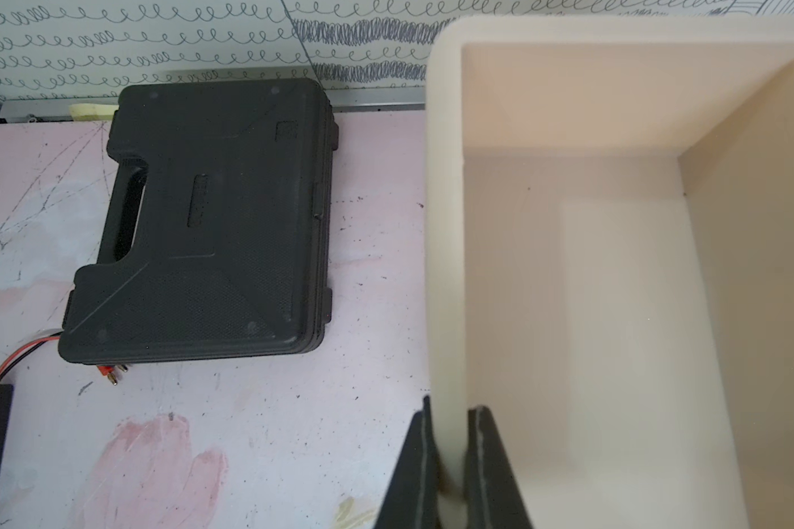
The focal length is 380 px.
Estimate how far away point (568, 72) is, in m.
0.119
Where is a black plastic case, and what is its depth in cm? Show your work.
Position in the image: (206, 276)
Edges: (193, 359), (205, 83)
Span in pixels = sqrt((205 - 193)^2 + (359 - 83)^2) = 276 px
Physical span: about 22.5 cm
Distance = focal length * physical span / span in pixels = 380 * 22.5 / 276 = 31.0 cm
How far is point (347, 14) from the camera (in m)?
0.350
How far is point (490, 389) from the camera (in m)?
0.147
